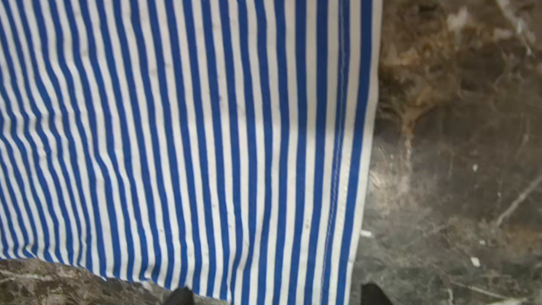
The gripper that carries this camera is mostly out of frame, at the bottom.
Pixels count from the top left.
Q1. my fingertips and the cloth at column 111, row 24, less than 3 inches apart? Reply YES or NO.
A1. NO

